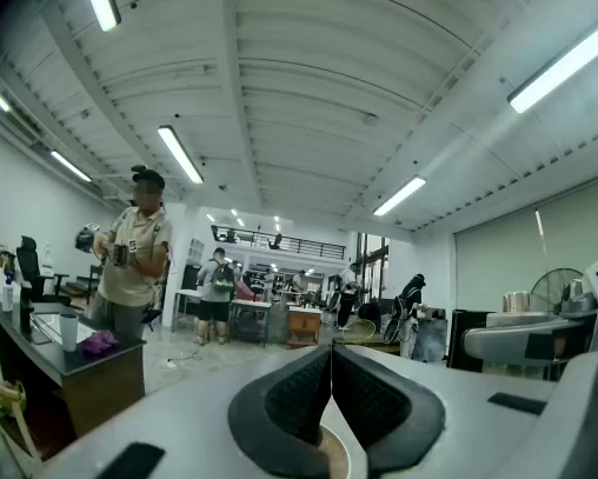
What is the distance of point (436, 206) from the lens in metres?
2.61

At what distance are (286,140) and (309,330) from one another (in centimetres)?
295.1

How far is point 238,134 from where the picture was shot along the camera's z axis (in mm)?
1828

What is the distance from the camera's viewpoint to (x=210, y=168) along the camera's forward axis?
9.169 ft

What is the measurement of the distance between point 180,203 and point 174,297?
6.522ft

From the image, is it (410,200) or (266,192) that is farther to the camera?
(266,192)

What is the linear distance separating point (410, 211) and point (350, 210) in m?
1.18

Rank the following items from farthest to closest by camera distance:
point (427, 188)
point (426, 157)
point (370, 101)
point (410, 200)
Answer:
point (410, 200) > point (427, 188) > point (426, 157) > point (370, 101)

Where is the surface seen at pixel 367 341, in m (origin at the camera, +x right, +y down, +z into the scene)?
(1.271, 1.957, 2.867)

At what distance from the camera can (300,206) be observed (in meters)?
3.68

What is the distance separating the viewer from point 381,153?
1.91 metres

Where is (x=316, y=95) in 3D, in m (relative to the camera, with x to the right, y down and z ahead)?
(0.111, -1.334, 1.422)

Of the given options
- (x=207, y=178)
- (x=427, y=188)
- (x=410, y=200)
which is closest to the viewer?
(x=427, y=188)

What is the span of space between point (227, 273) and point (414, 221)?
3.79 m

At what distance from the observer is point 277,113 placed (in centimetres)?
169.3

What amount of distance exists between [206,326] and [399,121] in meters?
3.70

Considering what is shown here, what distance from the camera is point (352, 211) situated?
3.32 metres

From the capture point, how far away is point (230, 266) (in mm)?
2847

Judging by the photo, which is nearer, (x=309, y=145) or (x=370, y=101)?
(x=370, y=101)

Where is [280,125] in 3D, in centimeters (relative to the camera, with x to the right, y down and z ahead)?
(-23.2, -127.0, 184.3)

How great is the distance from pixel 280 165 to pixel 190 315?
315.4 cm

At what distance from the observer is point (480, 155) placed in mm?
1347

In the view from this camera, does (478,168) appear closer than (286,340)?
Yes
